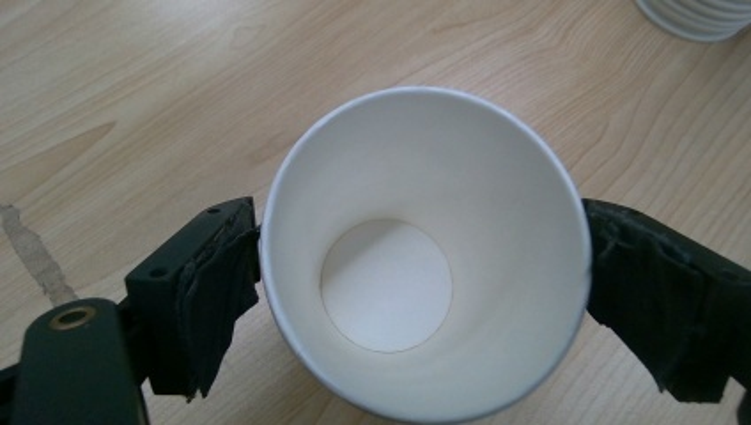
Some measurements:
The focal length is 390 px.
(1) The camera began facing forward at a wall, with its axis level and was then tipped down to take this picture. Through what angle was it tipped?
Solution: Roughly 71°.
